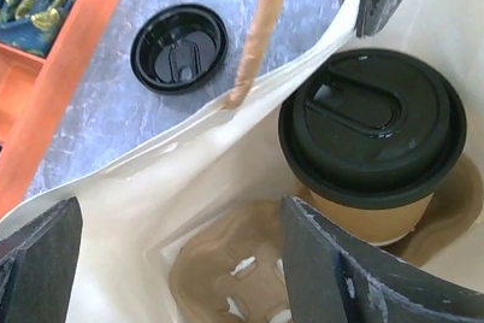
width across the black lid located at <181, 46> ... 8.8 cm.
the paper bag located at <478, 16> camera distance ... 21.2 cm.
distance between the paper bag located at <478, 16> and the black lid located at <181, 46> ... 26.3 cm.
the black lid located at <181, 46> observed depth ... 43.4 cm.
